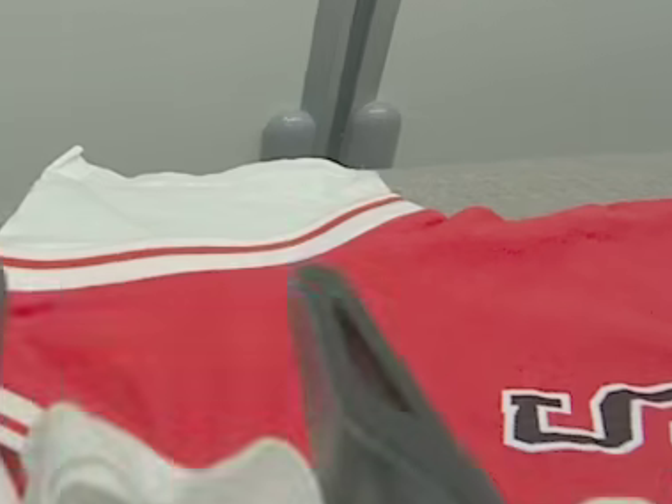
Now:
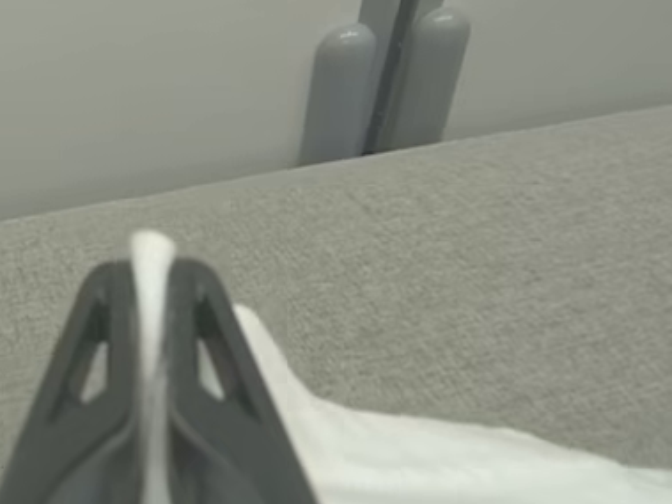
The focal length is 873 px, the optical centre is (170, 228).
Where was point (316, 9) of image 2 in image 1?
[262, 90]
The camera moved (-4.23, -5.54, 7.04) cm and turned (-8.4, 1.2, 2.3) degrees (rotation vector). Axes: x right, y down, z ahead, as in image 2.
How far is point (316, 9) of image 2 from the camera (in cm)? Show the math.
Match in image 1: (262, 90)
Lens distortion: small
With the camera's turn undone = (262, 90) rotated by (8.4, -1.2, -2.3) degrees = (238, -48)
Shift in x = 238 − 316 = -78 px
Pixels from centre = 238 − 170 = 68 px
Depth = (focal length × move right − pixels from centre × move ahead) / shift = (873 × (-4.23) − 68 × 7.04) / (-78) = (-3692.79 − 478.72) / (-78) = -4171.51 / (-78) = 53.5 cm
